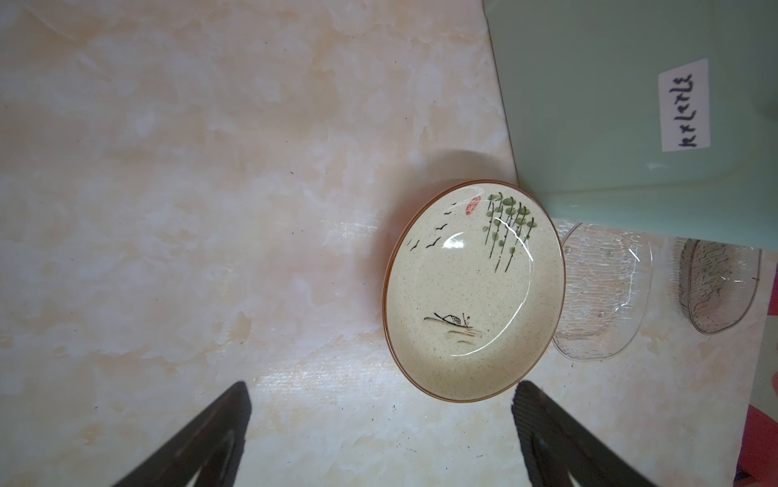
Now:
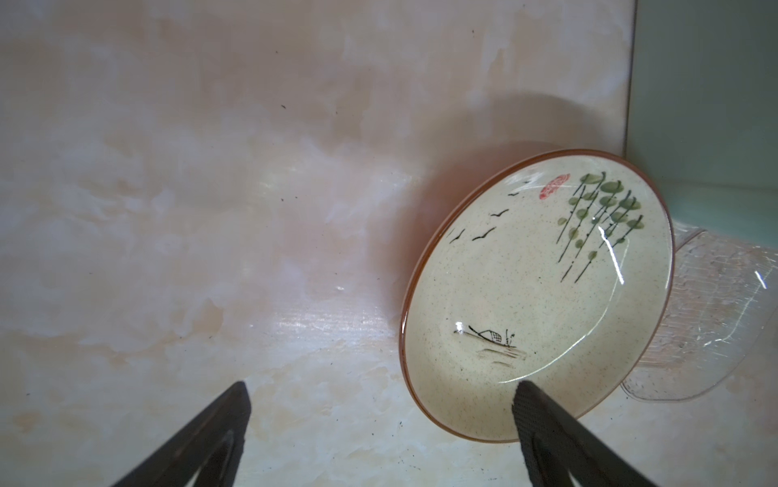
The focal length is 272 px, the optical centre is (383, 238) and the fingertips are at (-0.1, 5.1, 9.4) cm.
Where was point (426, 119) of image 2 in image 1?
[384, 171]
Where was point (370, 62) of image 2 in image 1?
[344, 141]
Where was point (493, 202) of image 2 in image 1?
[435, 219]
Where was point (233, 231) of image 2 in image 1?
[259, 258]
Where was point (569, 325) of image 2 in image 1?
[509, 305]
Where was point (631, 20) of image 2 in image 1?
[501, 103]
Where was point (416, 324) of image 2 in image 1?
[395, 314]
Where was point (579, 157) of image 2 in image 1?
[481, 184]
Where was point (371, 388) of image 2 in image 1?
[367, 376]
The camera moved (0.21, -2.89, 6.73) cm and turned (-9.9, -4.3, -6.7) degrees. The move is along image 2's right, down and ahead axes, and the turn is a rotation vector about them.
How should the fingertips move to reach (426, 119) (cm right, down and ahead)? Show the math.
Match in image 1: (384, 171)
Lens distortion: small, but non-square pixels can throw off triangulation
Depth ≈ 14.8 cm
Right of the camera ≈ 2.3 cm
Down from the camera ≈ -6.0 cm
From the fingertips = (right, down, depth) − fingertips = (2.3, -6.0, 14.8) − (-0.1, 5.1, 9.4) = (2.4, -11.1, 5.4) cm
Between the fingers? no
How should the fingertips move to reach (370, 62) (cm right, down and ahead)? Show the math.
Match in image 1: (344, 141)
Lens distortion: small
Without the rotation = (344, 141) rotated by (9.9, 4.3, 6.7) degrees = (378, 82)
Disparity in y = 82 − 62 = 20 px
Pixels from centre = 82 − 238 = -156 px
Depth = (focal length × move down − pixels from centre × move ahead) ÷ disparity = (272 × (-2.89) − (-156) × 6.73) ÷ 20 = (-786.08 − (-1049.88)) ÷ 20 = 263.8 ÷ 20 = 13.2 cm
Right of the camera ≈ -0.6 cm
Down from the camera ≈ -8.0 cm
From the fingertips = (right, down, depth) − fingertips = (-0.6, -8.0, 13.2) − (-0.1, 5.1, 9.4) = (-0.5, -13.1, 3.8) cm
Between the fingers? no
